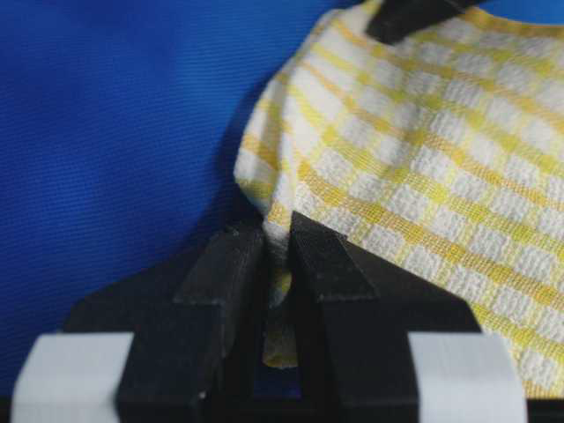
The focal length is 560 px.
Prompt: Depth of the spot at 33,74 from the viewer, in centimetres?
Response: about 16.7 cm

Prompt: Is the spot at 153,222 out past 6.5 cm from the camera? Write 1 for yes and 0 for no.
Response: 1

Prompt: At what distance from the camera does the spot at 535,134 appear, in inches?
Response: about 6.3 in

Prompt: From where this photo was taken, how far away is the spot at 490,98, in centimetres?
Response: about 16.2 cm

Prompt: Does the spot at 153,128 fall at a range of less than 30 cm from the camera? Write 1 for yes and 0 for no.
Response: 1

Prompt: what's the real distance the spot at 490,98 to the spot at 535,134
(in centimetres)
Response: about 1.6 cm

